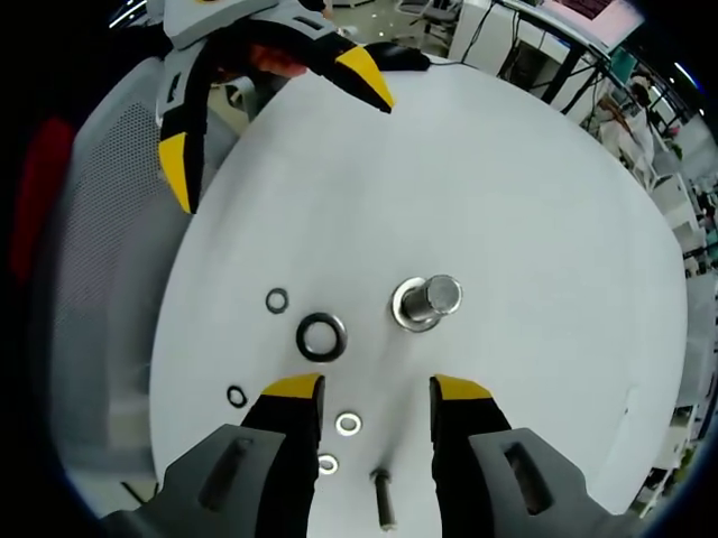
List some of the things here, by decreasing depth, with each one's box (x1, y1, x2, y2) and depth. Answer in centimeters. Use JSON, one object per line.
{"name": "black rubber ring", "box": [296, 313, 348, 363], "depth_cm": 15.8}
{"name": "silver metal washer", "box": [390, 277, 441, 333], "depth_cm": 15.0}
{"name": "silver metal washer", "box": [335, 411, 362, 437], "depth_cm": 14.5}
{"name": "silver metal washer", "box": [319, 454, 339, 475], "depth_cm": 13.5}
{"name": "metal bolt", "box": [402, 275, 462, 322], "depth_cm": 10.1}

